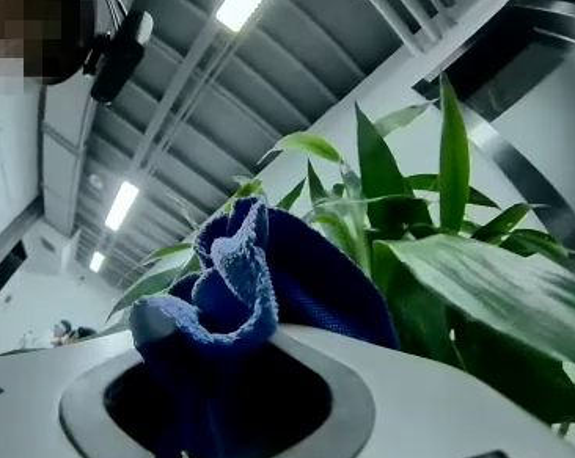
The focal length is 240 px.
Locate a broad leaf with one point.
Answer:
(539, 306)

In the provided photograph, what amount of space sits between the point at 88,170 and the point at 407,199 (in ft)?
12.365

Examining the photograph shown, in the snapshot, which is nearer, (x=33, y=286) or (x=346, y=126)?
(x=346, y=126)

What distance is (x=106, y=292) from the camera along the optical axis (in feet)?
15.225

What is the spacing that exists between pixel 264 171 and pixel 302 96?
0.810m

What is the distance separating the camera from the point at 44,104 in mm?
1763

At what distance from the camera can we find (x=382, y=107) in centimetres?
129.5

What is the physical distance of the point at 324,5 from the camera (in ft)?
4.314

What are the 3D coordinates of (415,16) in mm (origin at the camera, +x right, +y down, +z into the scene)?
(829, -1172, 1043)

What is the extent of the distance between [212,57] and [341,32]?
1.048 m

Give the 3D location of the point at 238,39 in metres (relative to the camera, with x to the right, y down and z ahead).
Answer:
(-0.316, -1.468, 1.483)

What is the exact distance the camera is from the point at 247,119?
203.1 centimetres

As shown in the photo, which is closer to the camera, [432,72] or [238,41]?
[432,72]

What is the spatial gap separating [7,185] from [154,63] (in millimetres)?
2880

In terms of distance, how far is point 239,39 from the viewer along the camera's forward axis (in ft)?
4.865

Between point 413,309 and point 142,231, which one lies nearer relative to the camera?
point 413,309

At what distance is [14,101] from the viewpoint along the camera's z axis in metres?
1.257

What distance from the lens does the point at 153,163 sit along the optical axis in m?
2.394
